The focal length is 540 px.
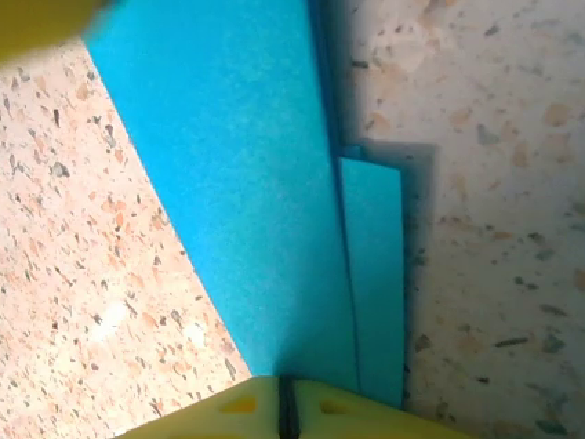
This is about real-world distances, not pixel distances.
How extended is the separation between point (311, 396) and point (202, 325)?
1.23 inches

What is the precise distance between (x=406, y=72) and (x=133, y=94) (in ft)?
0.144

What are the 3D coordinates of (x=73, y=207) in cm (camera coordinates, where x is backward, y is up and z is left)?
(-11.8, 0.3, 4.8)

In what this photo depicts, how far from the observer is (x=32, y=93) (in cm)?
11.4

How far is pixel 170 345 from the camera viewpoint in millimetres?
113

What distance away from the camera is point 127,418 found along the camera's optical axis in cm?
13.5

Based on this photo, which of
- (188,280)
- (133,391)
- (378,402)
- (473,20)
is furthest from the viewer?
(133,391)

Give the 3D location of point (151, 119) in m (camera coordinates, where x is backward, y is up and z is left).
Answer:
(-0.085, 0.016, 0.023)

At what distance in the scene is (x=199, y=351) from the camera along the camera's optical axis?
10.7 centimetres

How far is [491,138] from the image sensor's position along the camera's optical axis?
61 mm

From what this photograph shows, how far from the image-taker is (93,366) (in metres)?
0.137

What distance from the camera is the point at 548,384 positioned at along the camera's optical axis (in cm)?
6.7

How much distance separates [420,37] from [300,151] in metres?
0.021

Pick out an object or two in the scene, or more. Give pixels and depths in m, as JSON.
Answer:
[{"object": "folded teal strip", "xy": [226, 116], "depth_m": 0.077}]

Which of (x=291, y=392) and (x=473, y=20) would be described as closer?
(x=473, y=20)

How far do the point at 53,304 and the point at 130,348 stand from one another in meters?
0.031

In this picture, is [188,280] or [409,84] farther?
[188,280]

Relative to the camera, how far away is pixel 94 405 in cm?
14.3
